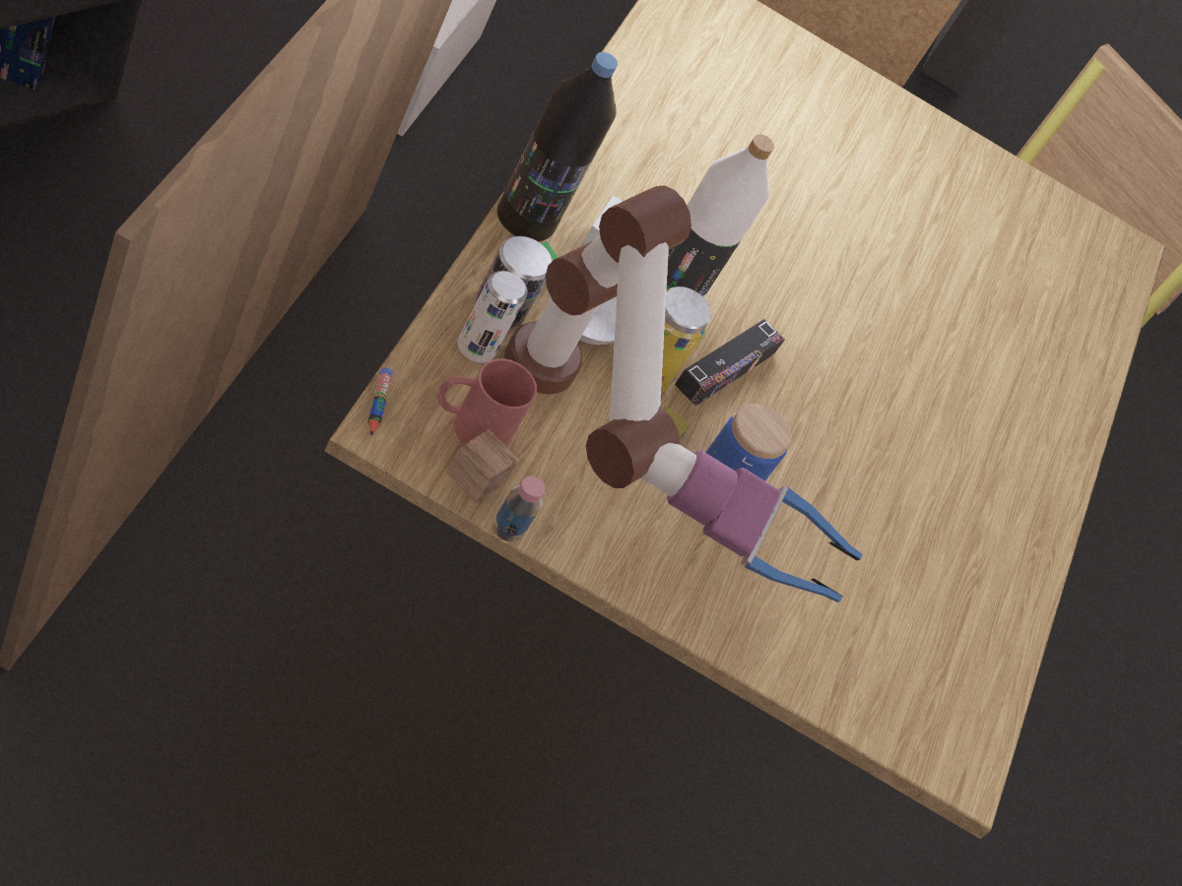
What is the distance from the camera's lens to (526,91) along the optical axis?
14.128 feet

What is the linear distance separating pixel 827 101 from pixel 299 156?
0.845 metres

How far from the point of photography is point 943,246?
10.044ft

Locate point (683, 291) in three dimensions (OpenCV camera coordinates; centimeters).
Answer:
(12.0, -19.7, 257.9)

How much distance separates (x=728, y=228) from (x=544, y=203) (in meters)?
0.257

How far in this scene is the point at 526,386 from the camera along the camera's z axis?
247.8 cm

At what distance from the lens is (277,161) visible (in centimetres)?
284.9

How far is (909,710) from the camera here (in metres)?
2.511

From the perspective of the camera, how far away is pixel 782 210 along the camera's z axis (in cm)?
297.4

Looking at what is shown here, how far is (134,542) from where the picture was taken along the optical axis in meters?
3.309

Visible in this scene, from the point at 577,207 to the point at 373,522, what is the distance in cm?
91.6

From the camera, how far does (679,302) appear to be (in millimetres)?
2565

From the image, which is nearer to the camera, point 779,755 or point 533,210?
point 533,210

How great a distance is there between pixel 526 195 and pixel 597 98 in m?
0.194

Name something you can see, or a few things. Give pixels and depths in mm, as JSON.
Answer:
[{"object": "marker", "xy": [379, 399], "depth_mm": 2468}, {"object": "bottle", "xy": [721, 216], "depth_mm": 2605}]

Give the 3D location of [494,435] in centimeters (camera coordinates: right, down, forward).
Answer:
(-11.9, -0.9, 245.0)

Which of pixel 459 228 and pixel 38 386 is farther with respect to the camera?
pixel 459 228

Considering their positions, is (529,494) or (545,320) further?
(545,320)
